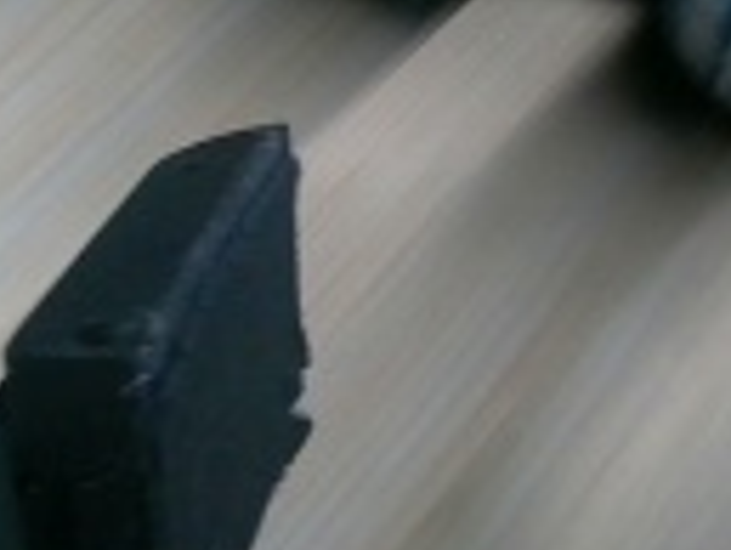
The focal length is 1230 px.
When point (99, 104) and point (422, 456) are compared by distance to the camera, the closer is point (422, 456).
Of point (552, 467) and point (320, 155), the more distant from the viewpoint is point (320, 155).
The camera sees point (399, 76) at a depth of 16.5 cm.
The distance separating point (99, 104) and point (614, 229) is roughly 7.0 cm.
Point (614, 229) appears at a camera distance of 15.1 cm.
